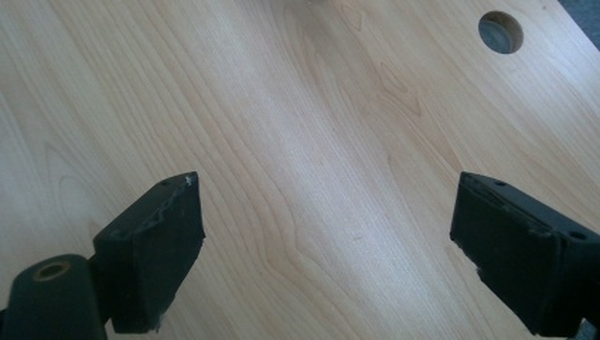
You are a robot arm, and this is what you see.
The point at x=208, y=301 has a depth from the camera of 234 mm.
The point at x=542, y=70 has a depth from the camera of 312 mm.
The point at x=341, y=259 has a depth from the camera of 251 mm.
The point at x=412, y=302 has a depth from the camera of 251 mm.
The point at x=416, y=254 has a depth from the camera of 259 mm.
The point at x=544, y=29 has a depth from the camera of 322 mm.
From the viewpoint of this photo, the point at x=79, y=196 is 236 mm away.
